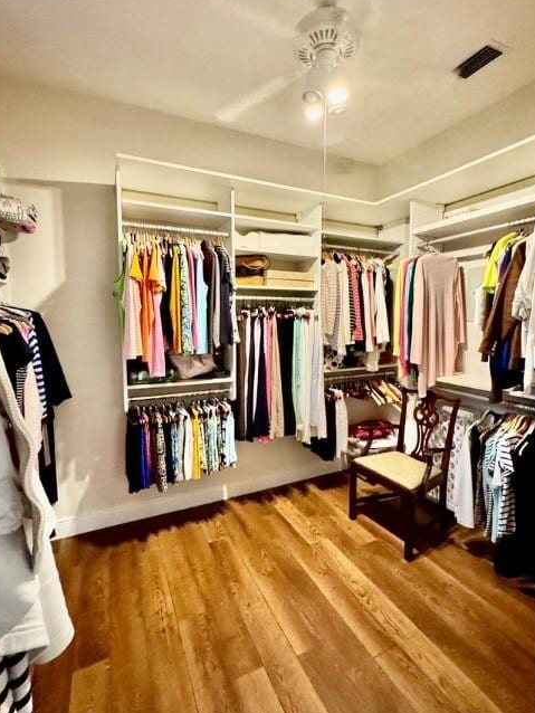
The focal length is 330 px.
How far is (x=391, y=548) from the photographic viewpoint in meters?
2.07

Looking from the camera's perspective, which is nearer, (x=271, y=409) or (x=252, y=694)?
(x=252, y=694)

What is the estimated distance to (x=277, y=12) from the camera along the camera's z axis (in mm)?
1443

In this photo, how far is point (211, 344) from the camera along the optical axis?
218 centimetres

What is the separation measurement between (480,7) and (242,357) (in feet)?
6.98

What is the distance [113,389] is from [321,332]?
1.53 meters

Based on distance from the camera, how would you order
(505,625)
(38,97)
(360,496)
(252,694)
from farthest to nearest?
(360,496), (38,97), (505,625), (252,694)

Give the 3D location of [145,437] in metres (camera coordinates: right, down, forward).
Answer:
(-0.76, 0.50, 2.12)

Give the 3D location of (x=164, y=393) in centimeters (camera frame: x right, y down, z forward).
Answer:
(-73, 26, 240)

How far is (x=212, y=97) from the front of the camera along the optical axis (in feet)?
6.77

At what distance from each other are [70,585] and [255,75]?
118 inches

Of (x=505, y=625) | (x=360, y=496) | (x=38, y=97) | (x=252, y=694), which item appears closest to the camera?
(x=252, y=694)

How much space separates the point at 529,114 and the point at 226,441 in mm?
2797

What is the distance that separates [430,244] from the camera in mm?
2561

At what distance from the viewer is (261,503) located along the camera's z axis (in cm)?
259

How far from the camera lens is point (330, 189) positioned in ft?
9.39

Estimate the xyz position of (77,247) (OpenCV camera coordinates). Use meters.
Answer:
(-1.21, -0.70, 2.14)

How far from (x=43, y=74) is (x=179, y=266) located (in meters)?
1.32

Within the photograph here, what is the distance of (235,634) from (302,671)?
33 cm

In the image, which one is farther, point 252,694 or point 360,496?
point 360,496

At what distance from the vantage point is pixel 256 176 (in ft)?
8.42

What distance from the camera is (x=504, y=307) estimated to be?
5.98 feet

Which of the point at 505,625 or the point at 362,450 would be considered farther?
the point at 362,450
